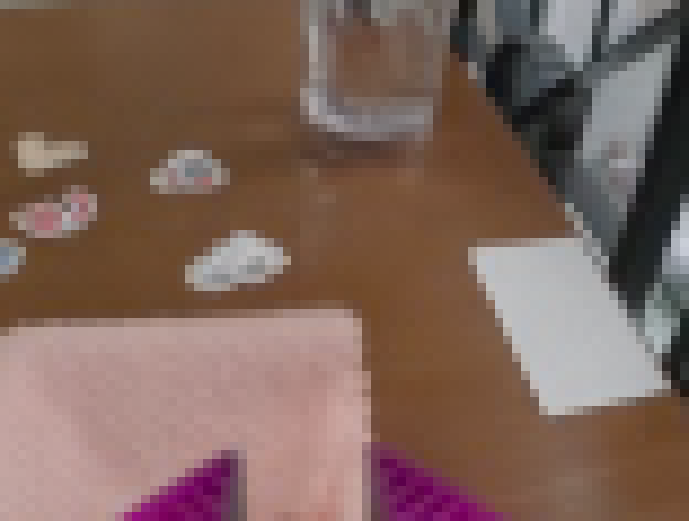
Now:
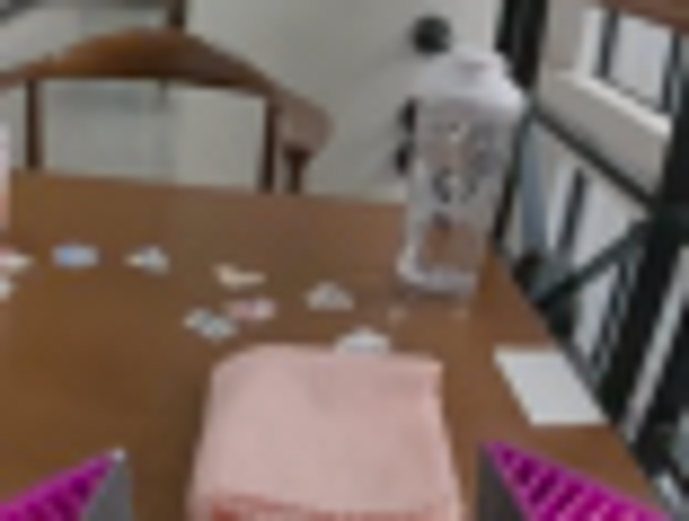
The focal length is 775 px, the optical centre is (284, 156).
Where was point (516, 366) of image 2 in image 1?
[508, 281]
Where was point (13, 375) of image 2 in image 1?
out of view
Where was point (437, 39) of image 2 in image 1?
out of view
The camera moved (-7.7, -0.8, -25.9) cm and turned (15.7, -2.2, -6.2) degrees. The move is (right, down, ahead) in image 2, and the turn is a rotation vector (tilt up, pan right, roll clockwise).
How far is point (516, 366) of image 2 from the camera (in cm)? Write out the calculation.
Same point in image 1: (508, 281)
Lens distortion: too large to triangulate
Estimated depth ≈ 55.5 cm
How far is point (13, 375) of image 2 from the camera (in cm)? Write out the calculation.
Same point in image 1: out of view, so can't triangulate
Estimated depth ≈ 47.6 cm
